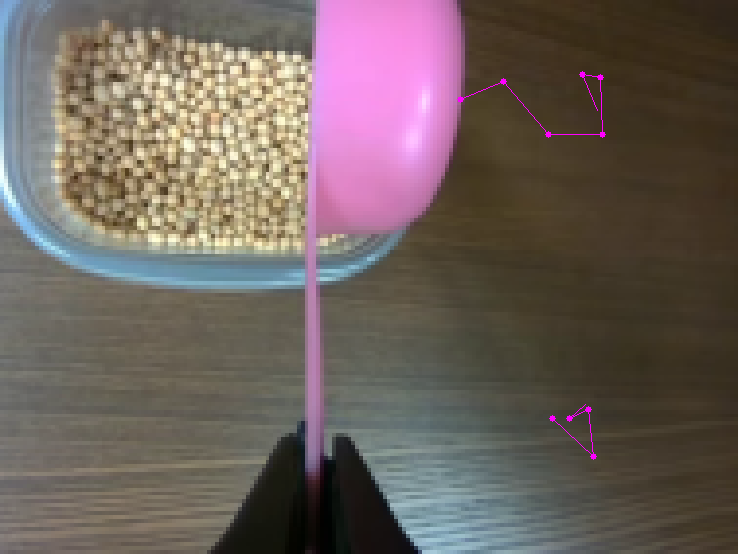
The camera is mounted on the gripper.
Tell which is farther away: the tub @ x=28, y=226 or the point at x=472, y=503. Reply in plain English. That would be the point at x=472, y=503.
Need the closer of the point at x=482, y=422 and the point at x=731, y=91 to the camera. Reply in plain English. Pretty sure it's the point at x=482, y=422.
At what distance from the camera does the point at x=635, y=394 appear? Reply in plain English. I'd say 37.3 cm.
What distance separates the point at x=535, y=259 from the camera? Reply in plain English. It's about 33.3 cm away.
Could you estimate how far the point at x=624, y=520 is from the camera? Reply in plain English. About 37.8 cm.
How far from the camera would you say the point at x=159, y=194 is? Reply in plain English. About 21.8 cm.
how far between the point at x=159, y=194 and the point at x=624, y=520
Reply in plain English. It's about 38.6 cm.
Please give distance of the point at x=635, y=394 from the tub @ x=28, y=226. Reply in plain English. It comes to 38.6 cm.
